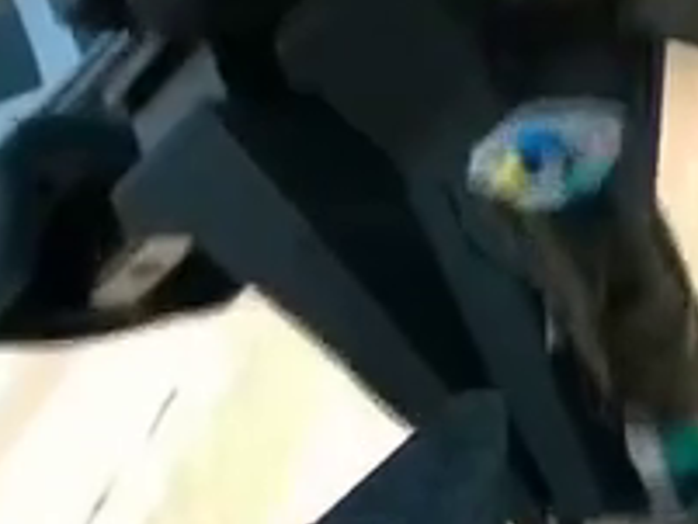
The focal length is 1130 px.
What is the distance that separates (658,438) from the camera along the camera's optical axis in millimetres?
127

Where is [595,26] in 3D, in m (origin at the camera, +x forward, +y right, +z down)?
(0.136, 0.030, -0.029)

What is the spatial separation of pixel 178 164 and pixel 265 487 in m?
0.186

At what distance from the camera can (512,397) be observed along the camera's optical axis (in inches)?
5.39

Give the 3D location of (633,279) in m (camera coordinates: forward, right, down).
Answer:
(0.125, 0.033, 0.002)

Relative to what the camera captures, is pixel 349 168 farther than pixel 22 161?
No

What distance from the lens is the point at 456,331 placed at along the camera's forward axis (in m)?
0.144

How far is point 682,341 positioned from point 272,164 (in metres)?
0.058

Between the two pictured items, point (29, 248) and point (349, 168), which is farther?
point (29, 248)

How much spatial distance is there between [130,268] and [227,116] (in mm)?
62

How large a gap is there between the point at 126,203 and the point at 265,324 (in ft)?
0.759

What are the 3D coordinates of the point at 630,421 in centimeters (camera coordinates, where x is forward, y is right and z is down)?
(12.8, 3.3, 1.9)

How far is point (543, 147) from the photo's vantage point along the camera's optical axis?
12.8 cm

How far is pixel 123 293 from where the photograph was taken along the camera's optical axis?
211mm

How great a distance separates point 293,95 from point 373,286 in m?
0.029

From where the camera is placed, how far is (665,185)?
39.0cm

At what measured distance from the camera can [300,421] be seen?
1.140 feet

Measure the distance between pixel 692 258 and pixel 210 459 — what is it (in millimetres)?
162

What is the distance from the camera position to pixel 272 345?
38.5 cm

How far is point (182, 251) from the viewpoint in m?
0.208
